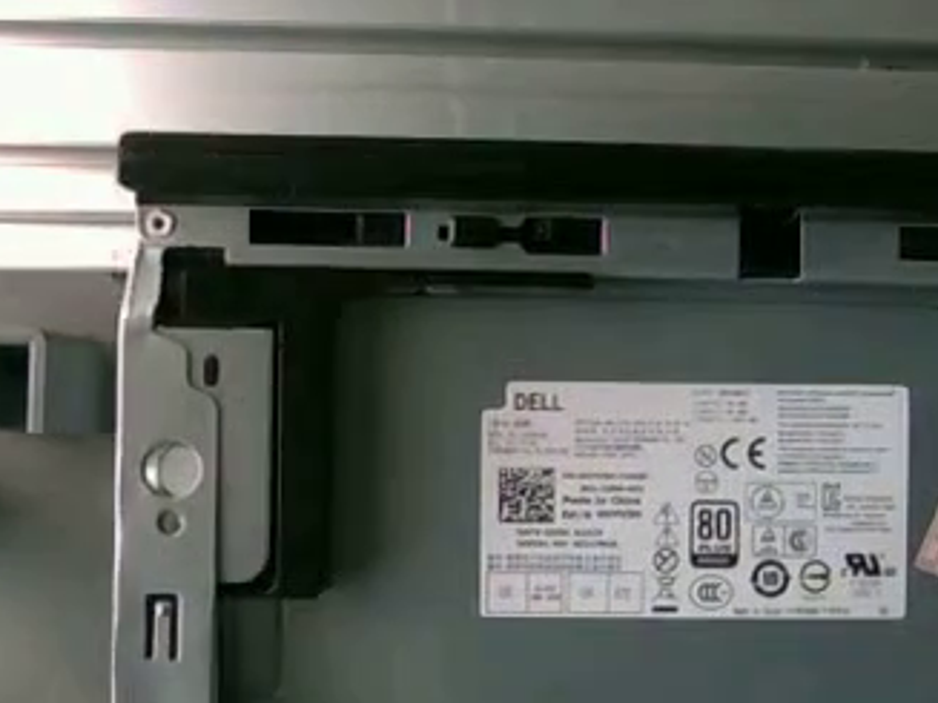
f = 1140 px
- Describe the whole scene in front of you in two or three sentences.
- A grey metal chassis with a black edge along its top fills most of the view, with slots cut in its frame and a metal bracket down the left side. A white printed label is stuck to the flat grey panel right of centre. Behind the top edge is a pale, ridged surface that is brightly lit at the upper left.
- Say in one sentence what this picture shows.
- It shows a close view of part of a grey metal computer case with black trim and a white Dell label covered in print and certification symbols.
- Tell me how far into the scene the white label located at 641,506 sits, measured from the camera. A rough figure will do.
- 21 cm
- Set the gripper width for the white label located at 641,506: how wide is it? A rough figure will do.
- 4 cm
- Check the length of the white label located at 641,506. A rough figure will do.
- 8 cm
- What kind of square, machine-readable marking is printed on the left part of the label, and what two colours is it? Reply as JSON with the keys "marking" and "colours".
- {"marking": "QR-style code", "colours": ["black", "white"]}
